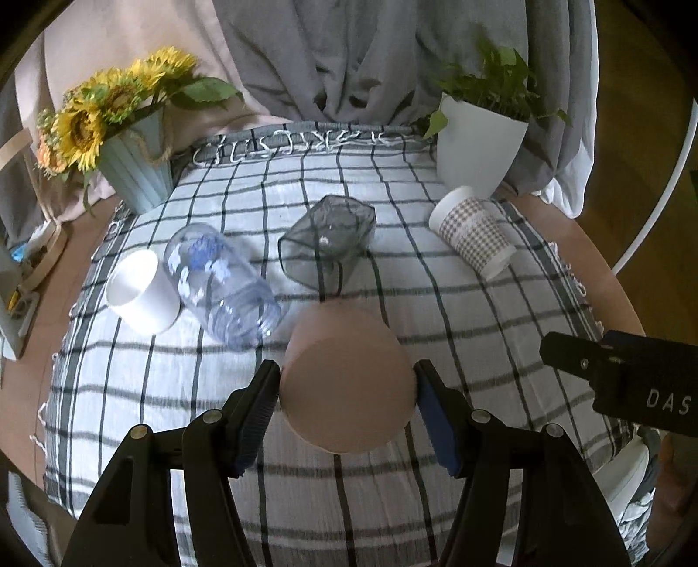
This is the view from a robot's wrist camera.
estimated depth of the smooth pink plastic cup located at (346,384)	0.098 m.
depth order point (120,322) vs point (568,204) - farther	Point (568,204).
point (363,491) distance from lens	0.157 m.
est. distance the smooth pink plastic cup located at (346,384) to point (439,270)	0.221 m.
farther one between point (439,270) and point (442,346)	Point (439,270).
direct distance point (143,339)–point (442,346)	0.298 m.
point (143,339) distance to camera	0.220 m.
